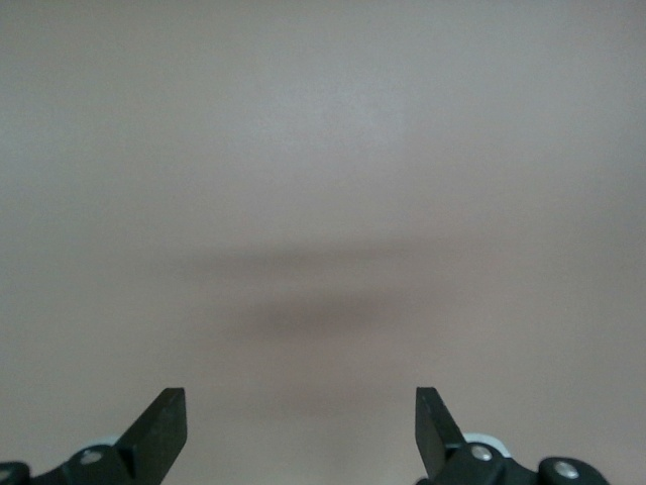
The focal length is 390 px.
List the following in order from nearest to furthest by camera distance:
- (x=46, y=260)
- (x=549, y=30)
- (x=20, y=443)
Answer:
(x=549, y=30)
(x=46, y=260)
(x=20, y=443)

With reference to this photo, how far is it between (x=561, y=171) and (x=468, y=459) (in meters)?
0.547

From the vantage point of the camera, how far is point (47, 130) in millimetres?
520

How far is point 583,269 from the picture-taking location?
1.845ft

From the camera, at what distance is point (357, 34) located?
1.653 ft

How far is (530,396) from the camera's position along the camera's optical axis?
59.6cm

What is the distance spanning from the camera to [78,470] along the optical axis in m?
0.099

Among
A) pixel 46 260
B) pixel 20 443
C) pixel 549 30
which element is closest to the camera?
pixel 549 30

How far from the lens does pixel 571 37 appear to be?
508 mm

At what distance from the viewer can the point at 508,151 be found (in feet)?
1.744

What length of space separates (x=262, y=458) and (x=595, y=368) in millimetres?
529

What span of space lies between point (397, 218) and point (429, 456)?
1.439 feet

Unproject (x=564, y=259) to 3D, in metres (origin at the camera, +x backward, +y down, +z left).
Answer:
(-0.559, 0.018, -0.344)

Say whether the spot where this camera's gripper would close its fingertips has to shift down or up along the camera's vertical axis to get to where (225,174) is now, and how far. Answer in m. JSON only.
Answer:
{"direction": "up", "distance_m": 0.161}

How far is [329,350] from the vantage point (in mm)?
579

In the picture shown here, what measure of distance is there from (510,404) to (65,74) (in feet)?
2.582

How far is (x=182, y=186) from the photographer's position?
0.535m

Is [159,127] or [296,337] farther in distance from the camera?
[296,337]

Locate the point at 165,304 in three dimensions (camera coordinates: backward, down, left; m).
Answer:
(-0.564, 0.083, 0.233)

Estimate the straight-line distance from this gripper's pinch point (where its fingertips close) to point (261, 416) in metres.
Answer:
0.484

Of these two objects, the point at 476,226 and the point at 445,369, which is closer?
the point at 476,226

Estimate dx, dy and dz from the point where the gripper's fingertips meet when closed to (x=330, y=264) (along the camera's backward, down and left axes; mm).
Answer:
(-392, -38, -17)

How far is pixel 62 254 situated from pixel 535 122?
0.682m

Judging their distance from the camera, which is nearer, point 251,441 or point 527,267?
point 527,267

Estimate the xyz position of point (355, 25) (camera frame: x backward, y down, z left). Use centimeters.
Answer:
(-50.2, -28.5, -3.8)

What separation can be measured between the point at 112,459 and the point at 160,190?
48.3 cm

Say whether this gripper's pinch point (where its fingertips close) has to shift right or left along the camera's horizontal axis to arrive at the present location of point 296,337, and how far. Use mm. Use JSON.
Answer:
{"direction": "left", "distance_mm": 34}
